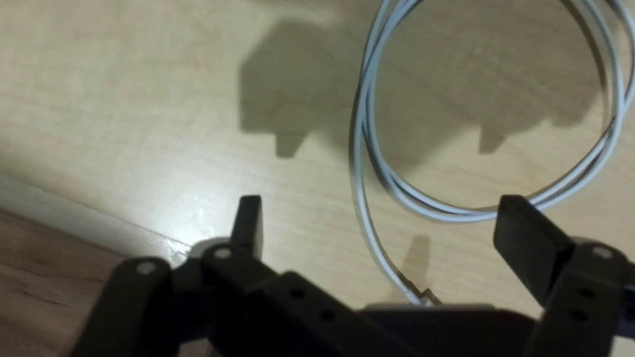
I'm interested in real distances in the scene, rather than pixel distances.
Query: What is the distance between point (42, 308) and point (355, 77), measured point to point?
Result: About 46 inches
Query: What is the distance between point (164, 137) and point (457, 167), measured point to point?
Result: About 5 inches
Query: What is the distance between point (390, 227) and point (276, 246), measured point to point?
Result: About 2 inches
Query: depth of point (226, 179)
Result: About 8 inches
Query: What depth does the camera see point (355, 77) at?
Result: About 8 inches
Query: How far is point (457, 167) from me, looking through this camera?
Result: About 8 inches
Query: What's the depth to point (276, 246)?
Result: About 8 inches
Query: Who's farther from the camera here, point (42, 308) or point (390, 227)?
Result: Point (42, 308)
